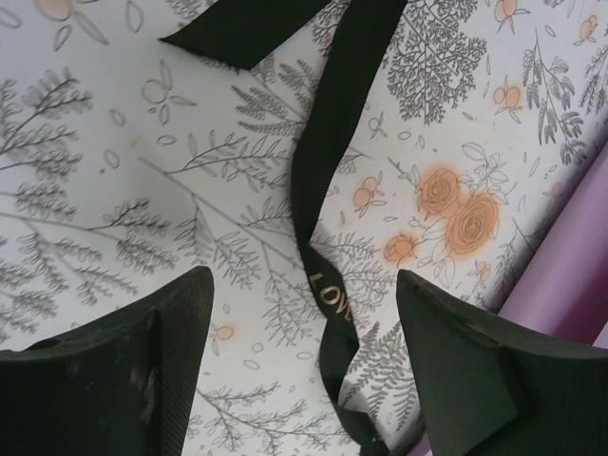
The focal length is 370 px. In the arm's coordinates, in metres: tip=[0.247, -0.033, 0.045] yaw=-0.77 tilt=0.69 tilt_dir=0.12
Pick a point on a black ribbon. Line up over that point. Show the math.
Black ribbon: pixel (237, 32)
Spot straight below the gripper: (270, 244)
Gap right in the image: about -0.011 m
Gap up in the image: about 0.091 m
Image right, in the arm's axes = (cos(yaw), sin(yaw)) = (cos(-0.77), sin(-0.77)) = (0.718, -0.696)
Image up, in the arm's axes = (-sin(yaw), cos(yaw)) = (0.696, 0.718)
Move = gap right * image right + gap up * image up = -0.011 * (0.718, -0.696) + 0.091 * (0.696, 0.718) = (0.055, 0.073) m
New position = tip + move = (0.247, -0.033) + (0.055, 0.073) = (0.302, 0.040) m
Distance to move = sqrt(0.055^2 + 0.073^2) = 0.091 m
Already lined up (within 0.02 m)? 0.091 >= 0.02, so no
